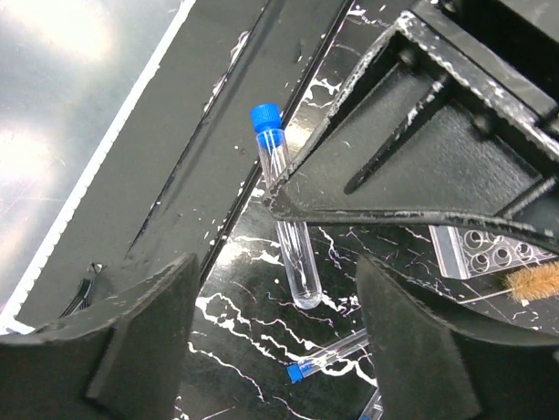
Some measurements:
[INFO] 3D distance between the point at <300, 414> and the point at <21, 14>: 43 cm
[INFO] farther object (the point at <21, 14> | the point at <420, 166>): The point at <21, 14>
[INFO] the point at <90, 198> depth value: 30 cm
